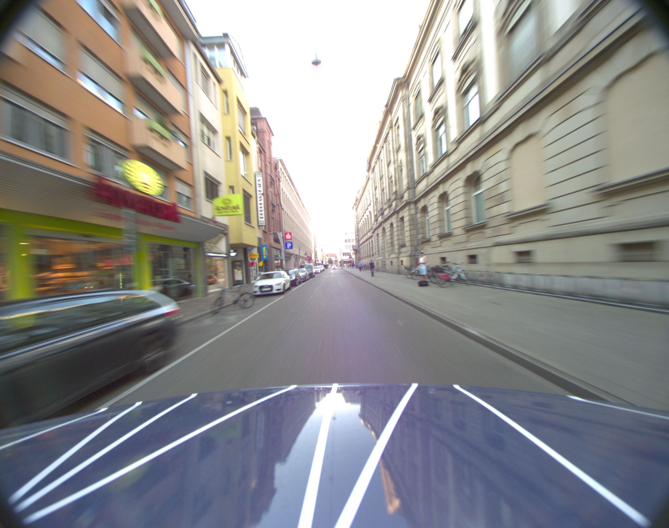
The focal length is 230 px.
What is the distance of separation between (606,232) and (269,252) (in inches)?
1058

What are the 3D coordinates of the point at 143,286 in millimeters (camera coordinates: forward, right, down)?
(9681, -7917, 798)

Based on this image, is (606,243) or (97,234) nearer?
(606,243)

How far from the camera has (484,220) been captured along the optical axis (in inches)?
515

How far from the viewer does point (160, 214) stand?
8.40 meters

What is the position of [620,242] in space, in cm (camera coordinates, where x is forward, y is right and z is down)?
(593, 719, -60)

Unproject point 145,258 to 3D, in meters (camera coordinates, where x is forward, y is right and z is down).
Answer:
(9.87, -7.98, -0.34)

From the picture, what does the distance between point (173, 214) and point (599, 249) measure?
13798 millimetres

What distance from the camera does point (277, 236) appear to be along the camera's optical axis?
98.3 feet

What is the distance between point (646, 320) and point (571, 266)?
8.75ft

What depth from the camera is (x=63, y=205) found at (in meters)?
6.07

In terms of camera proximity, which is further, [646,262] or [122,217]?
[122,217]

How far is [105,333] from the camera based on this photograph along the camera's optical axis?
344 centimetres

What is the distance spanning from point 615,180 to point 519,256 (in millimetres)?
3660

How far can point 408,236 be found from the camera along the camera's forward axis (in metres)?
21.4

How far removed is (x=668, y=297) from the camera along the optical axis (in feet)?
16.8

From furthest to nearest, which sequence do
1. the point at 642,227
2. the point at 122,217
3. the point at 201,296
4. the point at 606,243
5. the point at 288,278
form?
the point at 288,278 > the point at 201,296 > the point at 122,217 > the point at 606,243 > the point at 642,227

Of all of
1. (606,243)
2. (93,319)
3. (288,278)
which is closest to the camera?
(93,319)

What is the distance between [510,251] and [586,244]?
9.65ft

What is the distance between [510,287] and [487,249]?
214 centimetres

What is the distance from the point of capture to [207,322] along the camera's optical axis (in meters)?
8.20

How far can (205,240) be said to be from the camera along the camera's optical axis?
521 inches

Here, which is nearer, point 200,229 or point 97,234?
point 97,234
